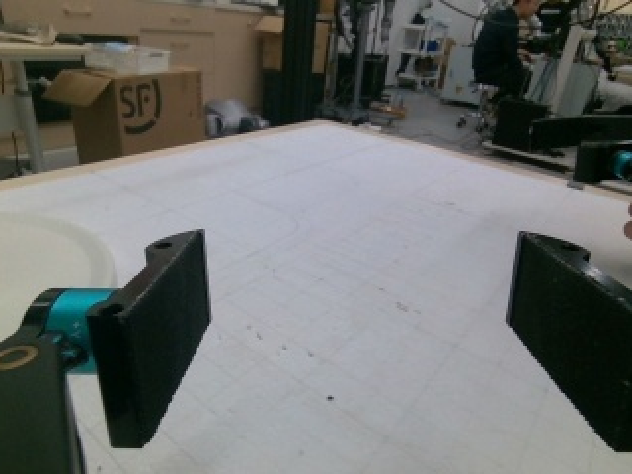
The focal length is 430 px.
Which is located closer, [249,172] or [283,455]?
[283,455]

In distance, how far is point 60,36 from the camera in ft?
5.102

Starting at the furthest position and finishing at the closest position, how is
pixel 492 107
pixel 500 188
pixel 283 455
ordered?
pixel 492 107
pixel 500 188
pixel 283 455

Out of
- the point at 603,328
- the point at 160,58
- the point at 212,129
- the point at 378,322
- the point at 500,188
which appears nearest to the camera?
the point at 603,328

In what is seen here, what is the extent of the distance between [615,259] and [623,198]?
0.213 meters

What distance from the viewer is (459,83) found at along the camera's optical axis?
17.117ft

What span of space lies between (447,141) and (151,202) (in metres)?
3.574

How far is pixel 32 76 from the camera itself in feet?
6.473

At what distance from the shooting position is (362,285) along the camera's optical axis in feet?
0.947

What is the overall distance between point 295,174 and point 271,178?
1.27 inches

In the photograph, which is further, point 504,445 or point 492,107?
point 492,107

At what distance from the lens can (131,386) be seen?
63 mm

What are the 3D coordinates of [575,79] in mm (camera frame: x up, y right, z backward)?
(1178, 1948, -3181)

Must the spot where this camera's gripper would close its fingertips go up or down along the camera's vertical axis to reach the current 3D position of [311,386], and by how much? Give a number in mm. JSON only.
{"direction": "down", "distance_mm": 64}

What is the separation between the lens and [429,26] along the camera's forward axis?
5048 mm

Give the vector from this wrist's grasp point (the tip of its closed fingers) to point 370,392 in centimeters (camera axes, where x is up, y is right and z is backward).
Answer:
(-6.7, 1.6, -9.1)

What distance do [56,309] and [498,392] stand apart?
205 millimetres

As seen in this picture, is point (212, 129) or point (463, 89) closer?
point (212, 129)

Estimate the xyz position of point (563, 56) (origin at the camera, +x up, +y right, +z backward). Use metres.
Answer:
(1.326, 1.819, -3.113)

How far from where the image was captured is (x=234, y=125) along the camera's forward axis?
8.699 feet

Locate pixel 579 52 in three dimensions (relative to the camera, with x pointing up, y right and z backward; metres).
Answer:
(1.399, 1.998, -3.212)

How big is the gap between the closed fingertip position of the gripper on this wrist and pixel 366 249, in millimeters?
222

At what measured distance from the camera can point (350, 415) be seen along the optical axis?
19.2 centimetres

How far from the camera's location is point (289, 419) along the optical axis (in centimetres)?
18.7

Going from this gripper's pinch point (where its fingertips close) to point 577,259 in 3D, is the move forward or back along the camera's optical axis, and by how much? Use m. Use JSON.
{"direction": "back", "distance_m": 0.031}

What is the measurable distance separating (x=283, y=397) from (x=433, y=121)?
4.469 meters

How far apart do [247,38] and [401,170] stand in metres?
3.265
